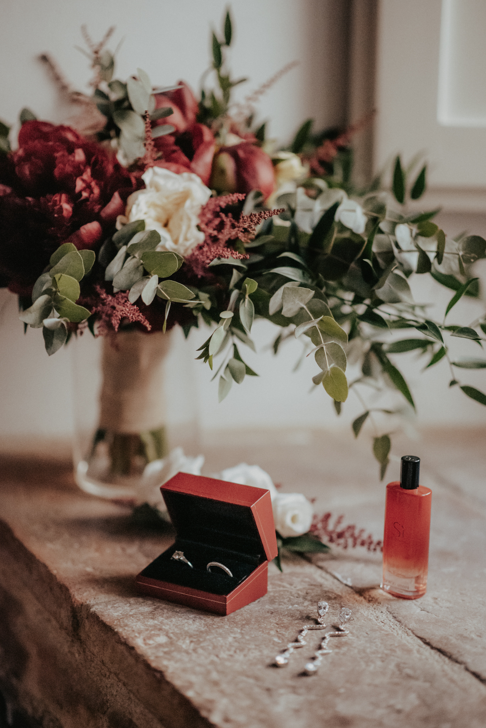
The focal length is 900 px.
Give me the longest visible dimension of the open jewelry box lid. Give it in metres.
approximately 0.09 m
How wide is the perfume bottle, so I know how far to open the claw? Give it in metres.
approximately 0.03 m
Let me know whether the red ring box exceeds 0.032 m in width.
yes
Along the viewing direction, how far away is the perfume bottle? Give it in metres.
approximately 0.67 m
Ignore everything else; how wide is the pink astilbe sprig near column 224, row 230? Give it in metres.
approximately 0.05 m
